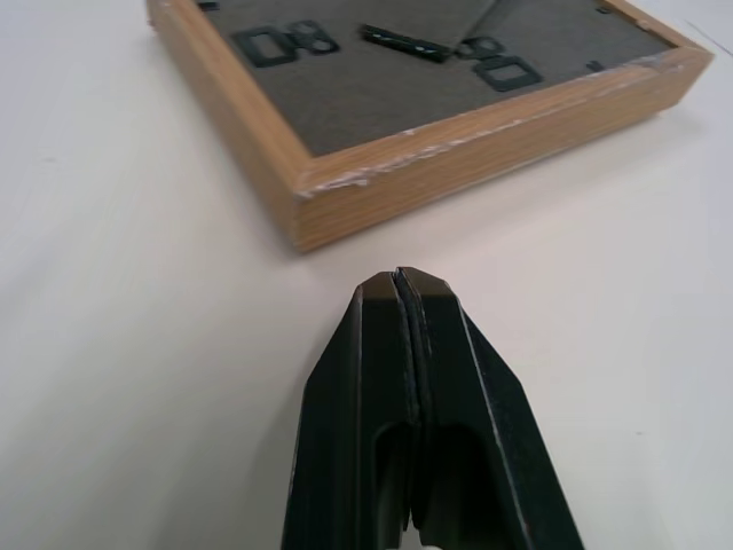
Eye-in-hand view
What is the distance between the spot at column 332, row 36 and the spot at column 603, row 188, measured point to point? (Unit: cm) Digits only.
10.0
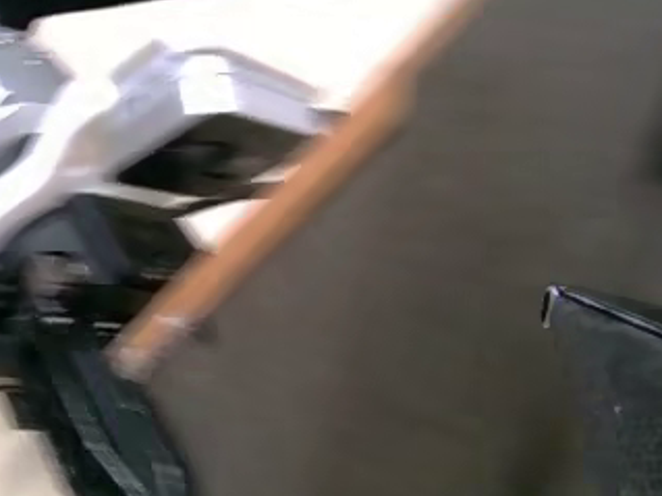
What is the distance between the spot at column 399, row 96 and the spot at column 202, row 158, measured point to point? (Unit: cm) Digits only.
5.5
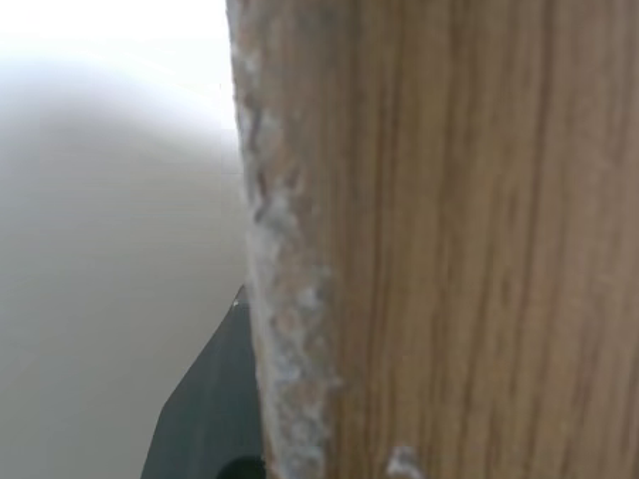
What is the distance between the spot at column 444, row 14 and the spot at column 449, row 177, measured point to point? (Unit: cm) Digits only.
1.4
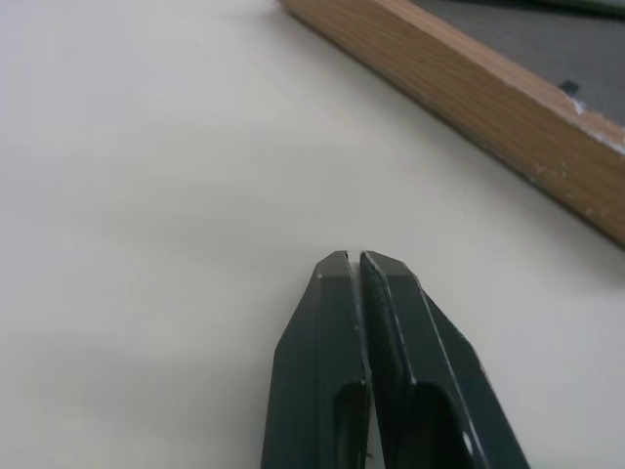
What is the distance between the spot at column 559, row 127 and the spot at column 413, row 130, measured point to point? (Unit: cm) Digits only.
4.4
